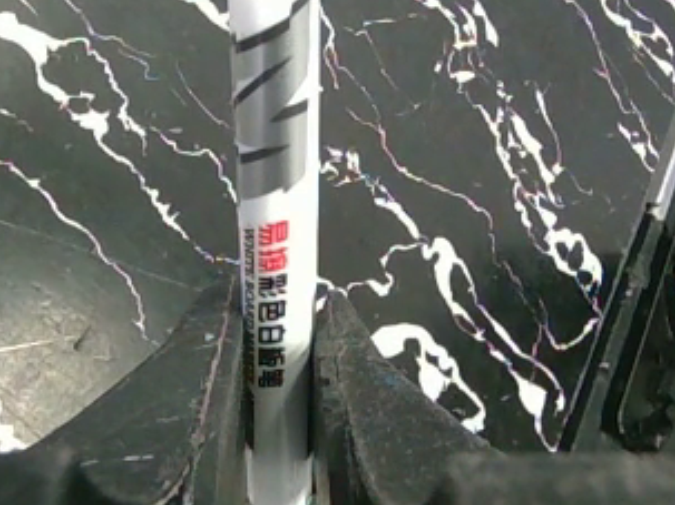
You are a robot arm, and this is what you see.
<question>How far does the camera sit from the surface at (165, 210)?
(a) 135.0 cm
(b) 12.8 cm
(c) 61.6 cm
(d) 28.1 cm</question>
<answer>d</answer>
<question>What's the depth to the surface at (582, 152)?
(a) 12.5 cm
(b) 23.5 cm
(c) 44.0 cm</question>
<answer>c</answer>
<question>Which one is closer to the lens, the surface at (602, 219) or the surface at (328, 325), in this image?
(a) the surface at (328, 325)
(b) the surface at (602, 219)</question>
<answer>a</answer>
<question>Say the depth of the surface at (558, 434).
(a) 78.7 cm
(b) 55.8 cm
(c) 28.0 cm
(d) 39.5 cm</question>
<answer>d</answer>
<question>Under 20 cm from the camera, the surface at (201, 426)?
(a) Yes
(b) No</question>
<answer>a</answer>
